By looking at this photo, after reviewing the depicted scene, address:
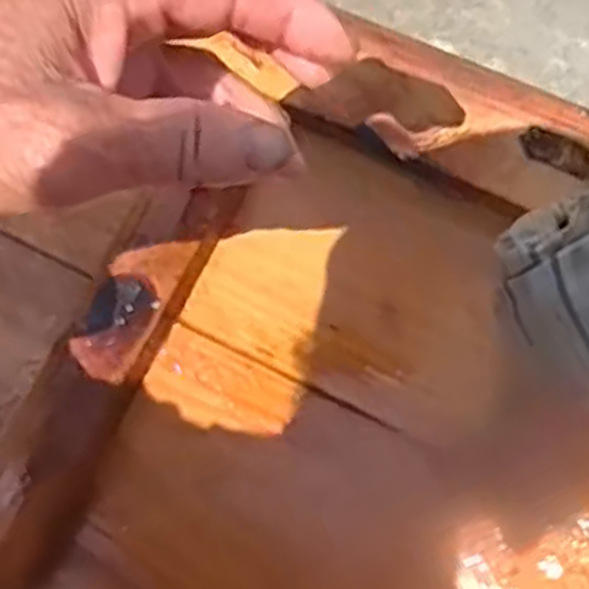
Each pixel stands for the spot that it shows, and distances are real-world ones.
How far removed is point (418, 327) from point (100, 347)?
0.471 feet

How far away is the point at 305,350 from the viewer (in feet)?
1.352

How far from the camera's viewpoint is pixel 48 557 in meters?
0.432

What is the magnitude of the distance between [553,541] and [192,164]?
0.230 m

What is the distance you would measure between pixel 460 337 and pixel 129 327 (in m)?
0.151

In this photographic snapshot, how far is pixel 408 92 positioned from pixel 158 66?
0.151m

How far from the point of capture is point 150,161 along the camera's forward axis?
0.226m

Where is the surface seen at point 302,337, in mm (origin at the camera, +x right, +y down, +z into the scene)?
(5, 20, 413)

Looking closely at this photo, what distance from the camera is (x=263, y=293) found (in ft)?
1.399

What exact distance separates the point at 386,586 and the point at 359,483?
46mm

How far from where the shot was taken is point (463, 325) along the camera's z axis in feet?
1.298

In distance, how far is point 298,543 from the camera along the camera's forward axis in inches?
15.97

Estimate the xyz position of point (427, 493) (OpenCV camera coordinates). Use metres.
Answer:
(0.059, 0.088, 0.386)

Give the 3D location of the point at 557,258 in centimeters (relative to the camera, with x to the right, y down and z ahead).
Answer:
(5.5, -0.7, 18.0)

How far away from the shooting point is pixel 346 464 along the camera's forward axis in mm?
399

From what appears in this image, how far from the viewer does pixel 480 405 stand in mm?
386

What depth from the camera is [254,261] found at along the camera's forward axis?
1.410 ft
